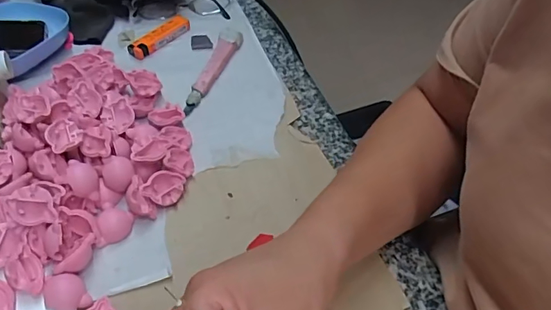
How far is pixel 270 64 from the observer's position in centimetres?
51.1

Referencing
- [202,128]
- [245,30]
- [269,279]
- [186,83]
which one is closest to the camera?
[269,279]

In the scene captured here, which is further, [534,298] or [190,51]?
[190,51]

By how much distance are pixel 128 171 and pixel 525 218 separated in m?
0.286

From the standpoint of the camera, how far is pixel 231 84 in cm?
49.0

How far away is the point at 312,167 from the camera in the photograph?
1.377 feet

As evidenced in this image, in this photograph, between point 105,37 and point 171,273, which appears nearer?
point 171,273

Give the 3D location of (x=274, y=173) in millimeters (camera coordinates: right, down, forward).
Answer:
(-1, 16, 414)

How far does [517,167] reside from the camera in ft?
0.844

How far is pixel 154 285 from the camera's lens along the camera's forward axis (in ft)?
1.107

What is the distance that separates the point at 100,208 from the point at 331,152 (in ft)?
0.687

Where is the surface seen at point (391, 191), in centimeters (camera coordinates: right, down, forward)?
(7.6, 2.4, 32.0)

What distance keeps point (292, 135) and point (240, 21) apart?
20.3 centimetres

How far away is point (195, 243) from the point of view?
367 millimetres

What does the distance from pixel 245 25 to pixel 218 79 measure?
110mm

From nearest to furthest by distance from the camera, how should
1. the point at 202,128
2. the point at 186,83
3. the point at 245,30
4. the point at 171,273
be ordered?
1. the point at 171,273
2. the point at 202,128
3. the point at 186,83
4. the point at 245,30

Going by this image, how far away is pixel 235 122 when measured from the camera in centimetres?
45.1

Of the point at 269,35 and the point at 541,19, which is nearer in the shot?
the point at 541,19

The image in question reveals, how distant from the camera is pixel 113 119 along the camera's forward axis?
41.1 cm

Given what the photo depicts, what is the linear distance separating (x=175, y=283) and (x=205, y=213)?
0.217 ft

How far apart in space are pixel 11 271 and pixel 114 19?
360 millimetres

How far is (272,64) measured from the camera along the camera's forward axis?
51.5 cm

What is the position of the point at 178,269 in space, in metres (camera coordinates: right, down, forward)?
(-0.073, 0.086, 0.346)
